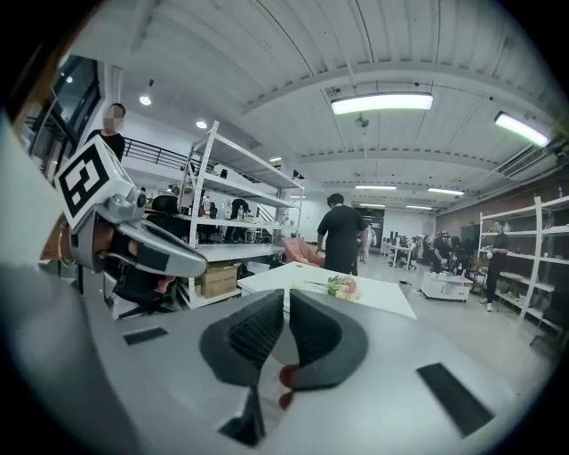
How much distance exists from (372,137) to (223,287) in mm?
3474

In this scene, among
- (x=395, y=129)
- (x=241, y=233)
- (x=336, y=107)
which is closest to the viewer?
(x=336, y=107)

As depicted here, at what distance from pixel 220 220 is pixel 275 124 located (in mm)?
2171

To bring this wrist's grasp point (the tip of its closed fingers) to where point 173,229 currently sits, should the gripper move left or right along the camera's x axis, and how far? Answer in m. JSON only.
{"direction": "left", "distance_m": 1.076}

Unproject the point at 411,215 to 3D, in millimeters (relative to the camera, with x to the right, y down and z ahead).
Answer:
(4901, -306, 4117)

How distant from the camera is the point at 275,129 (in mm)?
2389

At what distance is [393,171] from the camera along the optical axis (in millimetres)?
3020

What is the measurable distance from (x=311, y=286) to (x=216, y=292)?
1172 mm

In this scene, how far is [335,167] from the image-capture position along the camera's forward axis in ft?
12.069

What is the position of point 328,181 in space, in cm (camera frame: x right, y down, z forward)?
(164.1, -162.5, 496.0)

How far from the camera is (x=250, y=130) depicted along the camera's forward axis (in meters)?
2.083

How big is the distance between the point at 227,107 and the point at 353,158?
269.8 cm

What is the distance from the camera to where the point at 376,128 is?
1.812m

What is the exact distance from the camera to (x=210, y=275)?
121.1cm

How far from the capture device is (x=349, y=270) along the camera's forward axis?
57.25 inches

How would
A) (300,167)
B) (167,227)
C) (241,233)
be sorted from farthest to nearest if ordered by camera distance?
1. (241,233)
2. (300,167)
3. (167,227)

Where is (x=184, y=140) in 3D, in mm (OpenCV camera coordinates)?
(-4929, -3993, 4911)

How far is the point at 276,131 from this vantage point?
8.122ft

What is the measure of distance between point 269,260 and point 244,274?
109.2 centimetres

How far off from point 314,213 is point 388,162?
3.510 meters

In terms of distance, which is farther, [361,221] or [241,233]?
[241,233]

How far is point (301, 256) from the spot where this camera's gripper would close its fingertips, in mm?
2077

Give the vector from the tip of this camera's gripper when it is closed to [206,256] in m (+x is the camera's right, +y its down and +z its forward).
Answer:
(-0.792, 0.279, 1.096)

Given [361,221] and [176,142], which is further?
[176,142]

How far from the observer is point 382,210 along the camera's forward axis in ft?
14.696

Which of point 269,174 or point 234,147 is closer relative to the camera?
point 234,147

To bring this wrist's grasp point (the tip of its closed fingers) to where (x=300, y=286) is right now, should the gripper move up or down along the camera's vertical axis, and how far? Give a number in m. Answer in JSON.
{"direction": "down", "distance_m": 0.200}
